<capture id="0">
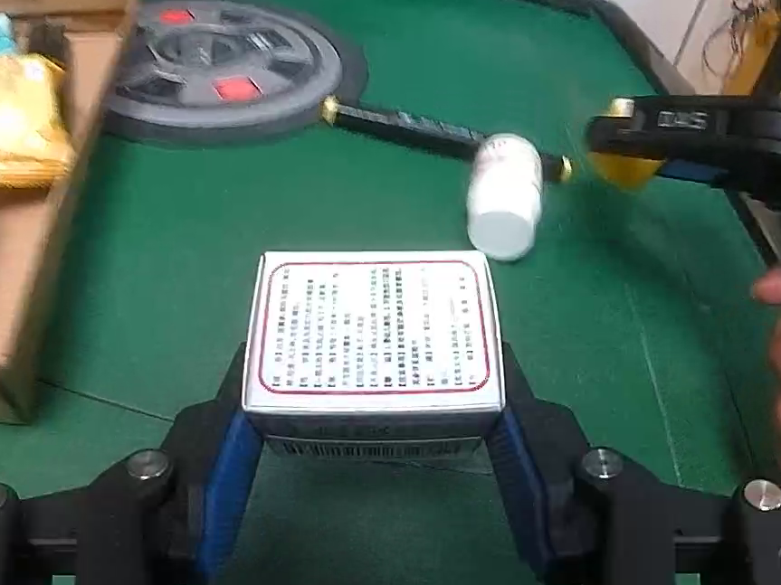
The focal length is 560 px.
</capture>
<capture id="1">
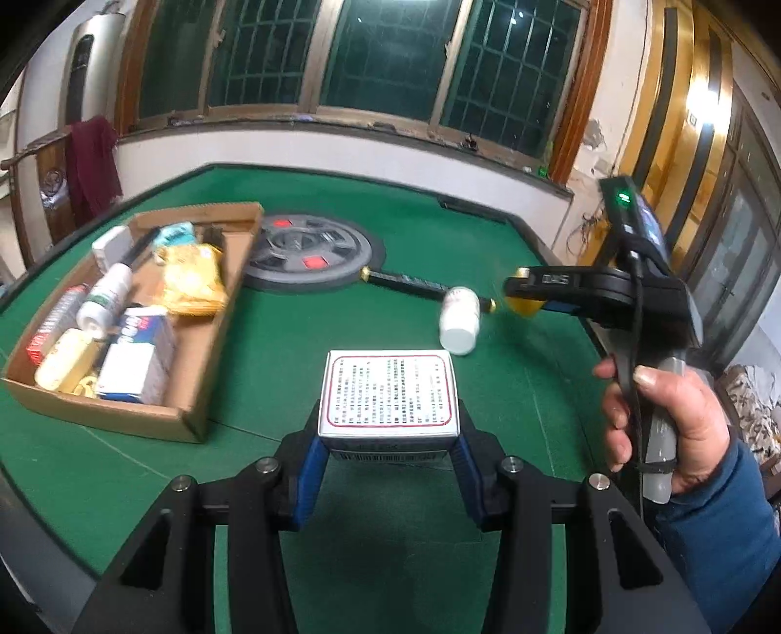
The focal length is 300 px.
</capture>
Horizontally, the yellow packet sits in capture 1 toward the left.
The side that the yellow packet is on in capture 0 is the left.
